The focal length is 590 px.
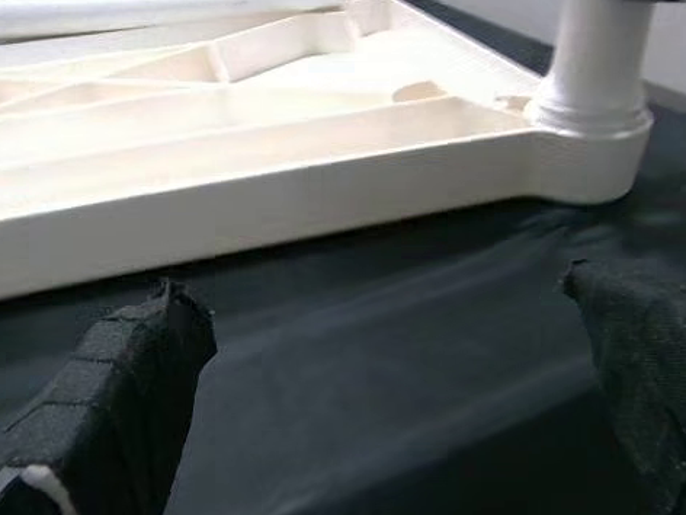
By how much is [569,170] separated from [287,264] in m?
0.15

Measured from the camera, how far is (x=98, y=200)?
0.23 metres

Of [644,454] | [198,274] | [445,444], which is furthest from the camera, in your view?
[198,274]

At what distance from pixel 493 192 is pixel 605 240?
0.189ft

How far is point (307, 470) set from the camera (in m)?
0.18

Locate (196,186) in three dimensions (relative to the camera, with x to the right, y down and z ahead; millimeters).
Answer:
(-59, -29, 238)

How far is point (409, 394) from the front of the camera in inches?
8.03

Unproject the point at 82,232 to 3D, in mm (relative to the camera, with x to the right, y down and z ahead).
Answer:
(-103, -10, 235)

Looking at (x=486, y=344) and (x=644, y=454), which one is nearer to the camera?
(x=644, y=454)

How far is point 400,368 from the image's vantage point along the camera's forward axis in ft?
0.70

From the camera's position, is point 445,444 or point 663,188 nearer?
point 445,444

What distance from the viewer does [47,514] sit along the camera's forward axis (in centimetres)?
6.2

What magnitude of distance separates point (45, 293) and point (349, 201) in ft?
0.44

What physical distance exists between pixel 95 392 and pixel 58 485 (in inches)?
0.43

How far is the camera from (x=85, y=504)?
6.5cm

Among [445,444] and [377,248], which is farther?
[377,248]

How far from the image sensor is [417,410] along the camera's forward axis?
19.9cm

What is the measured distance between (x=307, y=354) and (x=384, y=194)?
88 millimetres

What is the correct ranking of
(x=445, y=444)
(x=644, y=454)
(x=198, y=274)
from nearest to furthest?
(x=644, y=454) < (x=445, y=444) < (x=198, y=274)

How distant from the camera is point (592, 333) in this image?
0.10 meters

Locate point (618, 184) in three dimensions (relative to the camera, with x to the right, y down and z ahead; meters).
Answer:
(0.139, -0.037, 0.293)

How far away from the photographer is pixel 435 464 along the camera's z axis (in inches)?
7.18

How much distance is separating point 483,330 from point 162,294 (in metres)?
0.16
